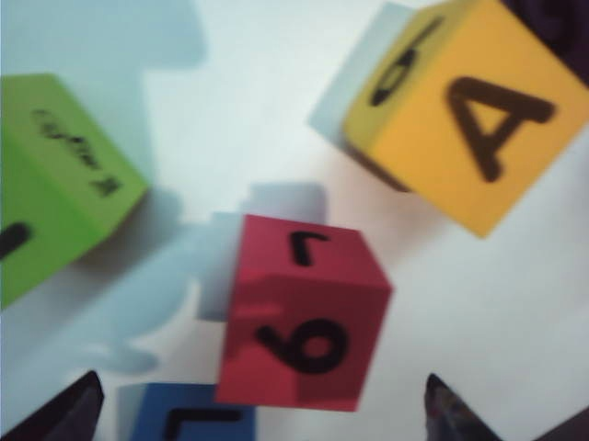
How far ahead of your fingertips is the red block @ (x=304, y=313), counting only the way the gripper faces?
3.2 centimeters
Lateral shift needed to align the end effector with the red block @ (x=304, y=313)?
right: 0.9 centimeters
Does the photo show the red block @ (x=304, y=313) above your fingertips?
yes
